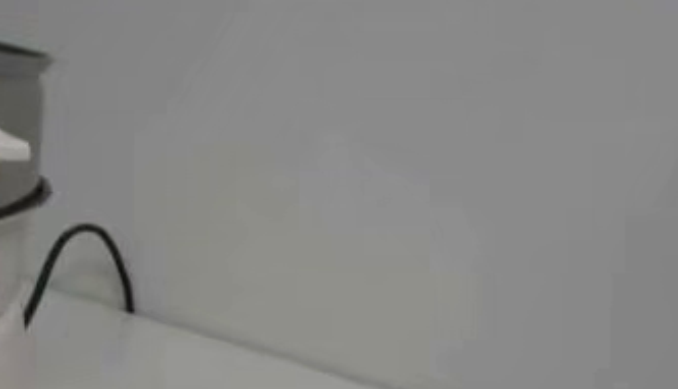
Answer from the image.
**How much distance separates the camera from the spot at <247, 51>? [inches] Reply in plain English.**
I'd estimate 22 inches.

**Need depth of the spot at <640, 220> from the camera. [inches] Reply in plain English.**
17 inches, roughly.

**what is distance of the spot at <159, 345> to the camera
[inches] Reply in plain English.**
23 inches, roughly.

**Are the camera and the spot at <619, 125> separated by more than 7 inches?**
Yes

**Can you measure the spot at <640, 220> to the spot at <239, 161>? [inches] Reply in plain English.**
13 inches

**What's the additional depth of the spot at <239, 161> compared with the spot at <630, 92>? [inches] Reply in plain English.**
Estimated 5 inches.

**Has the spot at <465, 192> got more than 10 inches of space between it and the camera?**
Yes

